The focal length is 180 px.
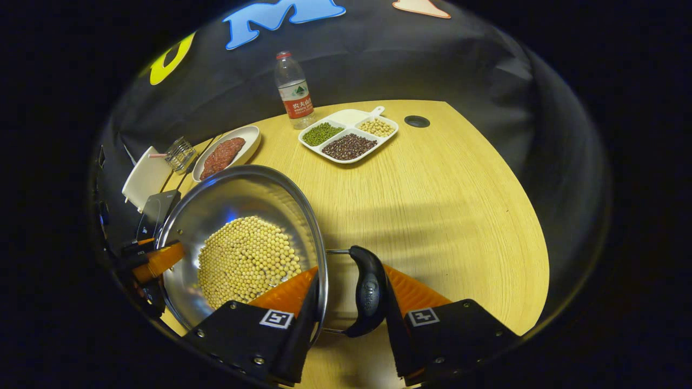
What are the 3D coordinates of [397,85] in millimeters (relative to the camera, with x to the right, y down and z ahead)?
(135, -347, 355)

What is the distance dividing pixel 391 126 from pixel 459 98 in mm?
308

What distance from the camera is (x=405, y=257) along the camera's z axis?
0.162 metres

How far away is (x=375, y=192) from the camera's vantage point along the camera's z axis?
220 millimetres

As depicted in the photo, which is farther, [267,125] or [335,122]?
[267,125]

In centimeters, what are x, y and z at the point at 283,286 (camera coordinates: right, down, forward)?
(-4.5, 7.1, 10.3)

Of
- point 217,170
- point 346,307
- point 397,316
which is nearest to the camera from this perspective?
point 397,316

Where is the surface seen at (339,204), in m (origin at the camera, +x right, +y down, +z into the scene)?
(-0.010, 0.008, 0.220)

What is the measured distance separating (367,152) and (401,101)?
0.969 ft

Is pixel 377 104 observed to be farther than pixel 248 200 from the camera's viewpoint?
Yes

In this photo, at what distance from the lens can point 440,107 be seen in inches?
13.59

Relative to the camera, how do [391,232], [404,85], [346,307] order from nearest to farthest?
[346,307] → [391,232] → [404,85]

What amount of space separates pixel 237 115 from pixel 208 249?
1.588 ft

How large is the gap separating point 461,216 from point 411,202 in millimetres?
69

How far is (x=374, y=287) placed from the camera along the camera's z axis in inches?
4.09

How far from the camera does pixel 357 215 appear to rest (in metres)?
0.204

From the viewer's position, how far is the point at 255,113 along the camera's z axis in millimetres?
431

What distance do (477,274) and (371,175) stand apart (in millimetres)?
200

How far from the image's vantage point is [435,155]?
24.3 cm

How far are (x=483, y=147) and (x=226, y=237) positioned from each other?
1.562 feet

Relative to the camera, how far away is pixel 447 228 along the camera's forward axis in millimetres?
171

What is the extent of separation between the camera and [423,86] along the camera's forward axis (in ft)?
1.130

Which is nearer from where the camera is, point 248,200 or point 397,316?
point 397,316
